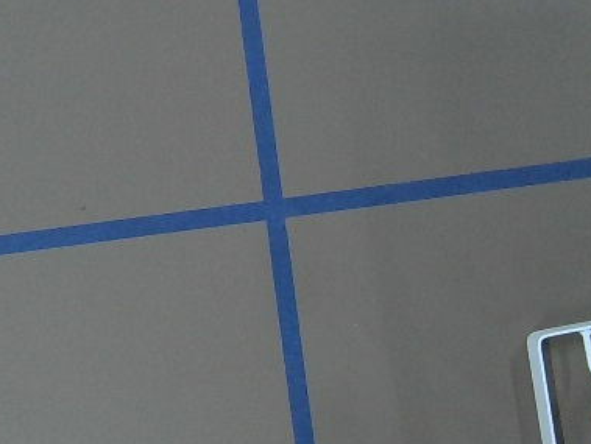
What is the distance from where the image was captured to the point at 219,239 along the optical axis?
37.0 centimetres

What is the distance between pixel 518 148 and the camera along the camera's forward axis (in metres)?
0.38

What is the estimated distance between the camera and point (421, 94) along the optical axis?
38.1 centimetres

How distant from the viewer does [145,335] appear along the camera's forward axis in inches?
14.33

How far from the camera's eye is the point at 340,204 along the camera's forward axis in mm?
375

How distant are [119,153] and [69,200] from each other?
35 millimetres

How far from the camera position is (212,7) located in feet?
1.23

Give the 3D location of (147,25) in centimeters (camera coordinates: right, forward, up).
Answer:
(-7.6, 37.3, 10.1)

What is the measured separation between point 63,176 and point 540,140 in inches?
9.65

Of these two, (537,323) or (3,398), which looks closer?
(3,398)

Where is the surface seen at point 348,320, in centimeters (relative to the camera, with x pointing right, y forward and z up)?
(2.7, 37.2, -5.0)

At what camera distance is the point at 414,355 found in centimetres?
37.4

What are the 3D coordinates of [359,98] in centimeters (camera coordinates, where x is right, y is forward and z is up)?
(3.2, 37.9, 6.3)

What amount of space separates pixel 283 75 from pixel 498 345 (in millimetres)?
177

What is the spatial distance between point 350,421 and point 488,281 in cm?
10.1

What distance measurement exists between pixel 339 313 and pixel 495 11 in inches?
6.85

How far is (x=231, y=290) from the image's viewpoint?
14.51 inches

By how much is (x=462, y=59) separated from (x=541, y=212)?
0.09 meters

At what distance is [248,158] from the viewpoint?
14.68 inches
